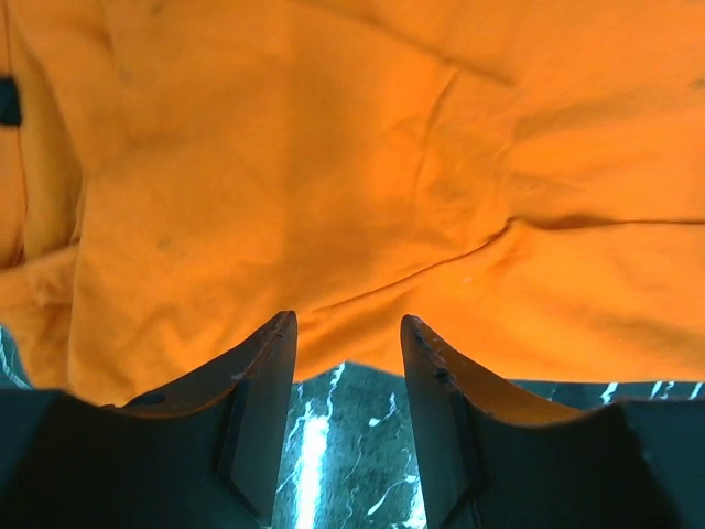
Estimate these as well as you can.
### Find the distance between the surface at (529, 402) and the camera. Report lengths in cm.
It's about 7.5 centimeters away.

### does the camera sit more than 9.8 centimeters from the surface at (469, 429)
nope

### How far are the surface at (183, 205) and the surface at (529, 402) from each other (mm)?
They're about 152 millimeters apart.

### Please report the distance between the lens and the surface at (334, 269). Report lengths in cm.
19.8 centimeters.

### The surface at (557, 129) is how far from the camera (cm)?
19.6 centimeters.

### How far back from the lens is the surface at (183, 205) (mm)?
It's 177 millimeters away.

